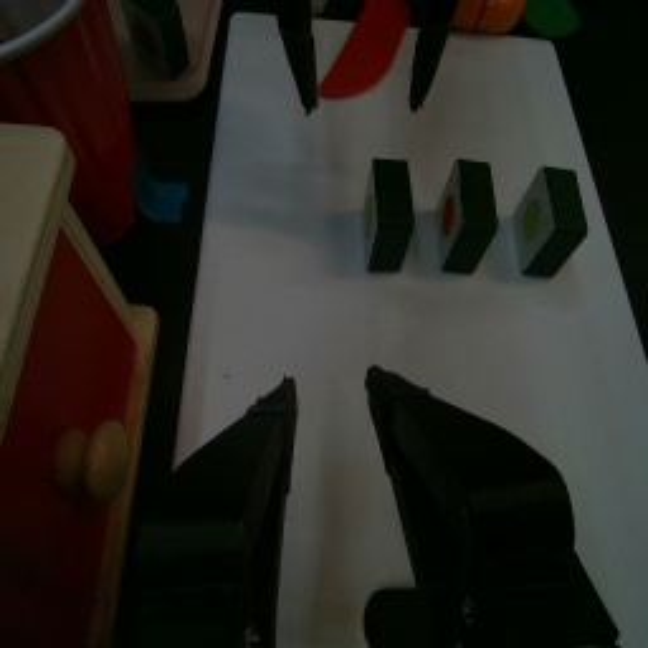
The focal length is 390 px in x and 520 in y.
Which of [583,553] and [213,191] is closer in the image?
[583,553]

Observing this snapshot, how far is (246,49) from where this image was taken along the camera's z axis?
292 millimetres

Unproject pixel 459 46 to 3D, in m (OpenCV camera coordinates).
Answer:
(0.106, -0.169, 0.306)

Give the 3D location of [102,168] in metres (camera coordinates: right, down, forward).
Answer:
(-0.113, -0.062, 0.196)

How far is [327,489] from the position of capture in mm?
192

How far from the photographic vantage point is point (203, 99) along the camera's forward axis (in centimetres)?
27.5

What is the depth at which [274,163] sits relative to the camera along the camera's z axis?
25.7 centimetres

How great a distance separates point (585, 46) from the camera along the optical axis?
0.316 meters

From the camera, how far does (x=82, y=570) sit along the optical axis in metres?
0.155

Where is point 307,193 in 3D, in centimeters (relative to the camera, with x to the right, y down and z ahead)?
(-1.1, -6.6, 25.0)

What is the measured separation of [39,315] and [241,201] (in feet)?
0.455

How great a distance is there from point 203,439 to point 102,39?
147mm

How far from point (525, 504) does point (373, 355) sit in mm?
146

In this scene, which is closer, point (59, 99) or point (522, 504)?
point (522, 504)

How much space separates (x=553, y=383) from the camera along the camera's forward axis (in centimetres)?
21.7

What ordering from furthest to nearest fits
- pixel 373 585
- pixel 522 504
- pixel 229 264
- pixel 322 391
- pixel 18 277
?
pixel 229 264 → pixel 322 391 → pixel 373 585 → pixel 18 277 → pixel 522 504

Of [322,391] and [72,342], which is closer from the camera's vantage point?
[72,342]

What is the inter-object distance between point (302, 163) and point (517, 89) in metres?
0.174

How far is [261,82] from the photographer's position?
281 millimetres

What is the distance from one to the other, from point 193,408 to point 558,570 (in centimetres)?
17.2

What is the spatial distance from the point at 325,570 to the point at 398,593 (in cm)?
3.5

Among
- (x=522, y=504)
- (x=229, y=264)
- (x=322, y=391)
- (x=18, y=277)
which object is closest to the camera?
(x=522, y=504)

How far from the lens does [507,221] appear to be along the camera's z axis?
0.827 ft
